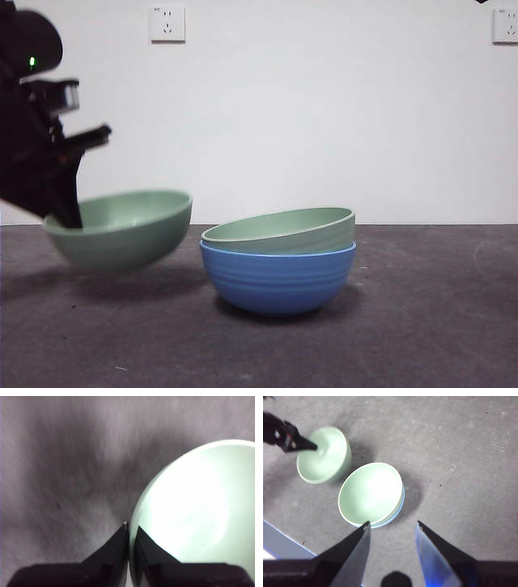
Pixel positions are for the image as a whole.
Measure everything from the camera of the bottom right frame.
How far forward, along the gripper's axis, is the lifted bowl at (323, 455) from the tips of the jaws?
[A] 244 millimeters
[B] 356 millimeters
[B] 356 millimeters
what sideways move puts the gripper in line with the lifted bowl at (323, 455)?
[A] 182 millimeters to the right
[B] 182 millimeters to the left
[B] 182 millimeters to the left
